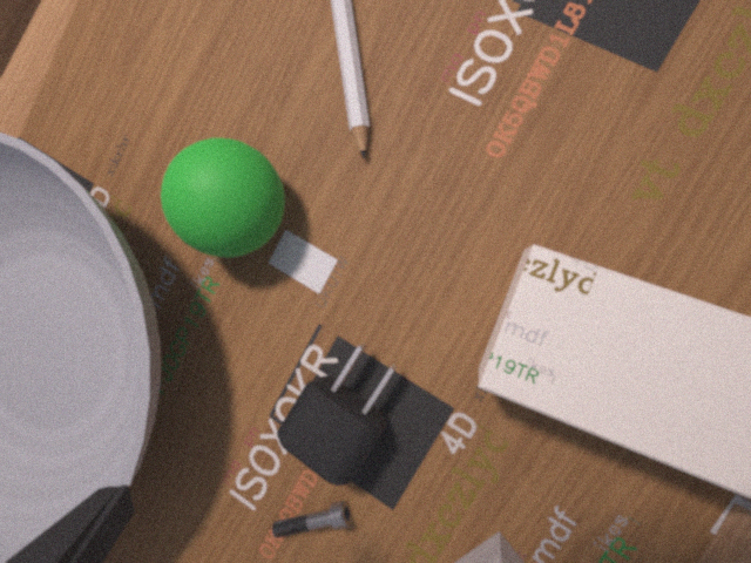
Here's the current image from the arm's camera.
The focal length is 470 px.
> Which lies nearer to the arm's fingertips, the ball or the box seen at (627,365)?
It would be the box.
> To grab the plug, do I steer left or right?
Pretty sure it's left.
> Work out whether, in its camera frame, the gripper shifts up or down to point straight at the bolt.
The answer is down.
